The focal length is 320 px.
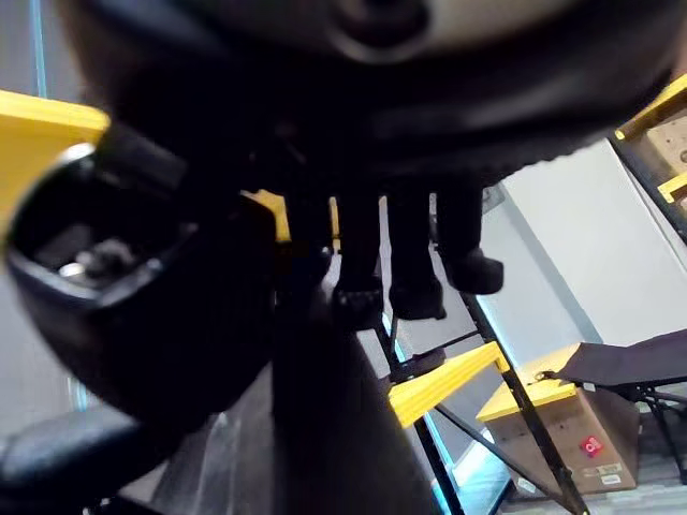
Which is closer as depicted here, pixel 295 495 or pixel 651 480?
pixel 295 495

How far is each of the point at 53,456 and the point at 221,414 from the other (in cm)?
4.1

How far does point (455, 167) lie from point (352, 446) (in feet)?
0.218

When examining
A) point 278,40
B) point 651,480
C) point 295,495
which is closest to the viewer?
point 278,40

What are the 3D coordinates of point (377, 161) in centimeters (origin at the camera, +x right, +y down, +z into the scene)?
(0.5, -1.8, 5.7)

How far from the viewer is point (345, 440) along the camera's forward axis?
7.6 centimetres

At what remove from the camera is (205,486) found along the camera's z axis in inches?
3.04

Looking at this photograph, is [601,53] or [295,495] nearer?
[601,53]

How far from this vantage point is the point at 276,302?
8.7 cm

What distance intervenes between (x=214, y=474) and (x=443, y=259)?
0.304 feet

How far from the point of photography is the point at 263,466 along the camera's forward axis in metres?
0.074

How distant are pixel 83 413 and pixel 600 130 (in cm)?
13.4

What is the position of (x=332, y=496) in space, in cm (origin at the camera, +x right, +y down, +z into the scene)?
(-0.4, 5.1, 7.2)

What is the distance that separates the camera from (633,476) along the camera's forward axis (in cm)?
128.8

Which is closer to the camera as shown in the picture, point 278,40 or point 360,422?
point 278,40

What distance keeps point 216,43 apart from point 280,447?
77 mm

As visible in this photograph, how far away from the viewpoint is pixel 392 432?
8.6 centimetres

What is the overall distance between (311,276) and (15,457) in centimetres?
8.3

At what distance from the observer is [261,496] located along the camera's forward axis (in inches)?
2.82

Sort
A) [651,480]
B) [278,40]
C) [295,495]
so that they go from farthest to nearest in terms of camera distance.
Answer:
[651,480] > [295,495] > [278,40]

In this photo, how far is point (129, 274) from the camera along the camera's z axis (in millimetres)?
52

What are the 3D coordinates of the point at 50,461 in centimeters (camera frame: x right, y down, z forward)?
(-7.0, 4.6, 7.5)

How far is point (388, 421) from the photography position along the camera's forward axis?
0.086 m
